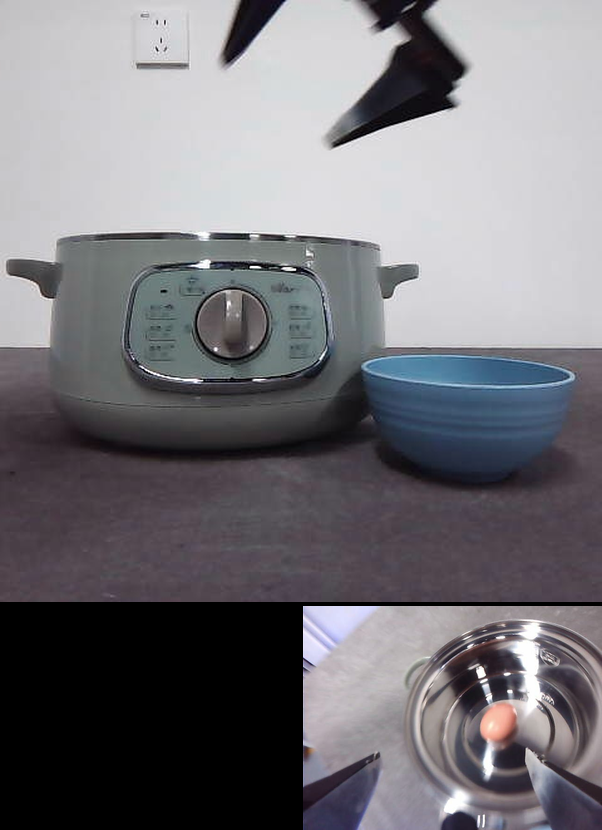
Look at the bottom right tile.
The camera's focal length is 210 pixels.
To line the gripper up with the egg at 498,723, it needs to move 0.056 m right.
The depth of the egg at 498,723 is 0.274 m.
Measured against the claw, the steamer at 438,713 lies left.
In the pointing direction, the distance still to close between the jaws and the steamer at 438,713 is 0.169 m.
